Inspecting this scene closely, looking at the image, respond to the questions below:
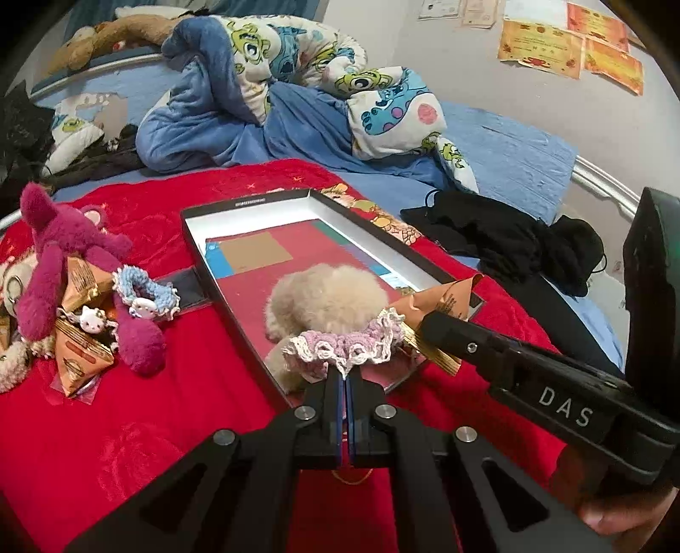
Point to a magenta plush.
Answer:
[55,264]

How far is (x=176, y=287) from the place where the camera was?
0.23 m

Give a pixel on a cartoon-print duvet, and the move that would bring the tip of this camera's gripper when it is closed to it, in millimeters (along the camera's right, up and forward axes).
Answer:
[276, 76], offset (-222, 783, 528)

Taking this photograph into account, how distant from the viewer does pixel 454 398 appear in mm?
186

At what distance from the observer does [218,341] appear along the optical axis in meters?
0.19

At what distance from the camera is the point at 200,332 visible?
0.632 feet

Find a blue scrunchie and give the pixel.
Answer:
[146, 293]

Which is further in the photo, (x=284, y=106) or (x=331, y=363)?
(x=284, y=106)

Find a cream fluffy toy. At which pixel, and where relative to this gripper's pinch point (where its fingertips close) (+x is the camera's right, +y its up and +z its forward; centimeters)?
(322, 297), offset (-1.0, 3.1, 1.7)

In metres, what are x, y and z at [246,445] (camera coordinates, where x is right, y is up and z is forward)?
(-0.028, -0.046, 0.064)

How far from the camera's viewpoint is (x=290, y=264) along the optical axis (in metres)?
0.28

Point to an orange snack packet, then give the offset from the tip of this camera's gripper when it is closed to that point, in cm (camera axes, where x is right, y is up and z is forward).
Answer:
(442, 302), offset (5.8, 2.9, 0.8)

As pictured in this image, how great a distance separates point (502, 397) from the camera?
2.85 inches

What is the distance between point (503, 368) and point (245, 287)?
8.76 inches

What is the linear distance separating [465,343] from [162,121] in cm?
85.4

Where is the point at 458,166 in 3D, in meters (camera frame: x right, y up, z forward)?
(0.423, 0.443, 0.784)

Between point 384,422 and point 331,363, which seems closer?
point 384,422

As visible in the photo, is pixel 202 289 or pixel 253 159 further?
pixel 253 159

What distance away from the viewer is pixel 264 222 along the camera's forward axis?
0.34 meters

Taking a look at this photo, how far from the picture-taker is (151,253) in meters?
0.27

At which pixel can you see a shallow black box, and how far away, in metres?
(199, 255), 0.216 metres

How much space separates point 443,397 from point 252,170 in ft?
2.02

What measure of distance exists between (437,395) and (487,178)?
3.083 ft
